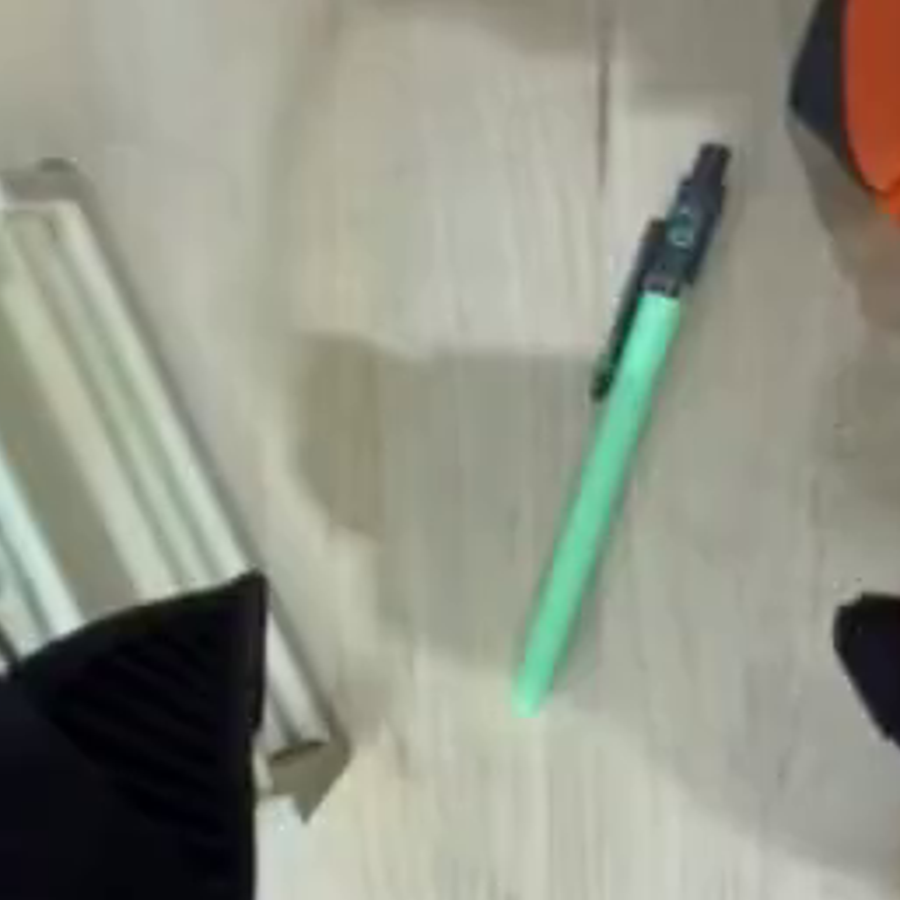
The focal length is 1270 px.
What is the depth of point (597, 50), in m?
0.298
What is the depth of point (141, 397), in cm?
35.3
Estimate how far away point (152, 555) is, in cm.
36.3
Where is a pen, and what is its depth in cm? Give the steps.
Location: (618, 432)
Edges: (515, 705), (708, 146)
Size in pixels = sqrt((708 - 515)^2 + (705 - 146)^2) = 591 px
Actual size: about 14.6 cm
Depth = focal length * actual size / size in pixels = 1270 * 14.6 / 591 = 31.4 cm
